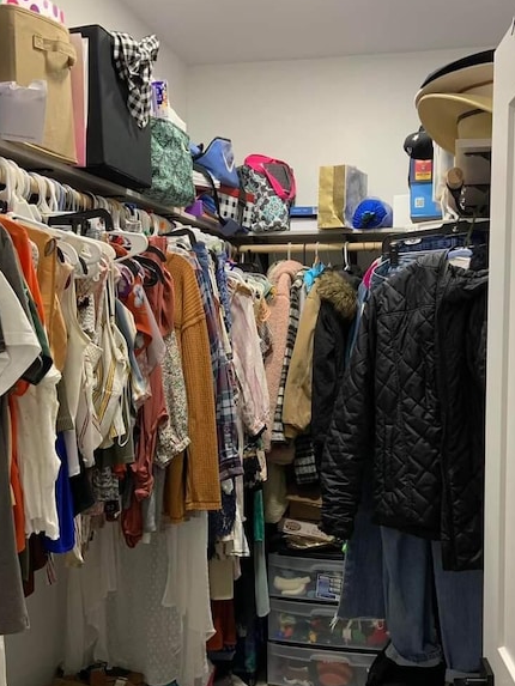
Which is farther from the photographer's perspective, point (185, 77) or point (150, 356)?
point (185, 77)

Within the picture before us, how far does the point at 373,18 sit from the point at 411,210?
2.96 ft

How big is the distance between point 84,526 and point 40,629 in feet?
2.31

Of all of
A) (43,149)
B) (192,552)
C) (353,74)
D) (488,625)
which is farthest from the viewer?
(353,74)

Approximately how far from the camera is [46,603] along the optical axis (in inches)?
86.8

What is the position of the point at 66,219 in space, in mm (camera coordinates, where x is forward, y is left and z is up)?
(1815, 469, 302)

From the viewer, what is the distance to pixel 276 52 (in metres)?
3.41

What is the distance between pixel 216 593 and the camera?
95.8 inches

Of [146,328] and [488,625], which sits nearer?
[488,625]

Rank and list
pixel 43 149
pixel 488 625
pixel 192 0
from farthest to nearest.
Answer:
pixel 192 0, pixel 43 149, pixel 488 625

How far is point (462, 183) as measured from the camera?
1.82 m

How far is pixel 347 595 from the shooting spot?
2150 millimetres

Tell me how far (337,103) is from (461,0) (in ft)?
2.57

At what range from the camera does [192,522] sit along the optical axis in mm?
2135

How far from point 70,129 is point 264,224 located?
4.74 feet

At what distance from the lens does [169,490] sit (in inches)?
77.5

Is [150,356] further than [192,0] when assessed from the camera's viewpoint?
No

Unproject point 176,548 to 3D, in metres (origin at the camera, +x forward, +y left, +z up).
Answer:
(2.15, 0.24, -0.62)

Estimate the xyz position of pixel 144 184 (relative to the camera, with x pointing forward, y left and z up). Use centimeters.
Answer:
(221, 34, 47)

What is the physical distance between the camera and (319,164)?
3.50 meters

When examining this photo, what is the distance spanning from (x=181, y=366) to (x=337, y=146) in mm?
1898

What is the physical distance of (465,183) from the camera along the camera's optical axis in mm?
1824

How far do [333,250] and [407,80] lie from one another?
862mm
